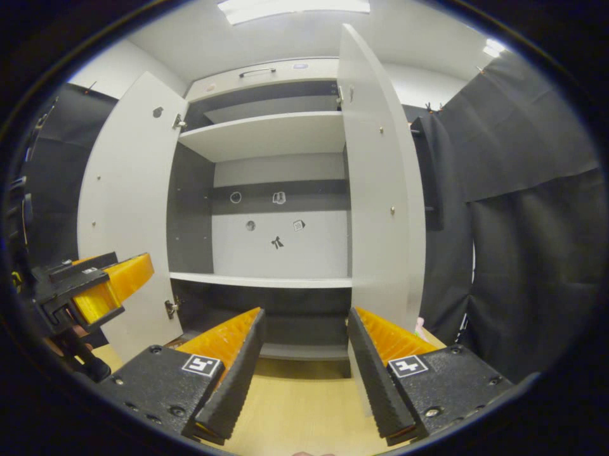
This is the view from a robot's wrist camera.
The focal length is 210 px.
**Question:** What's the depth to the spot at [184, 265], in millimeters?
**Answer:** 557 mm

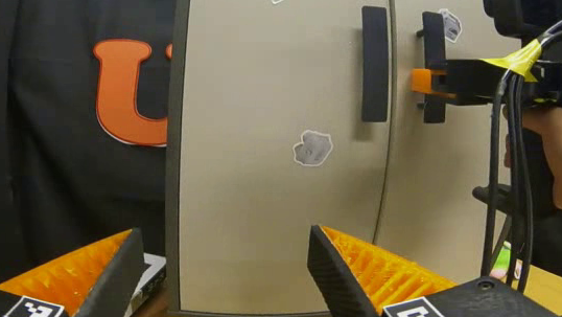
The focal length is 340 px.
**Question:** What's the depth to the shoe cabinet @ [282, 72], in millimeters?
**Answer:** 354 mm

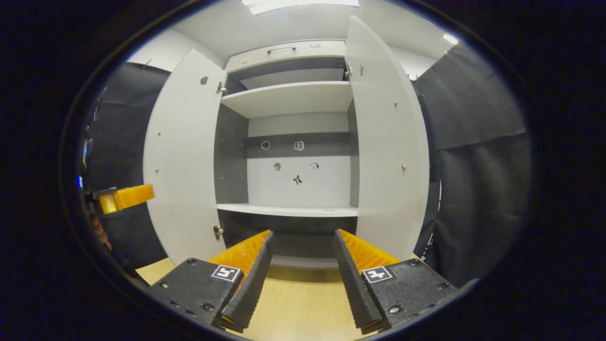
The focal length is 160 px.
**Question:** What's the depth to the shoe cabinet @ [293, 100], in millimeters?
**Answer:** 516 mm

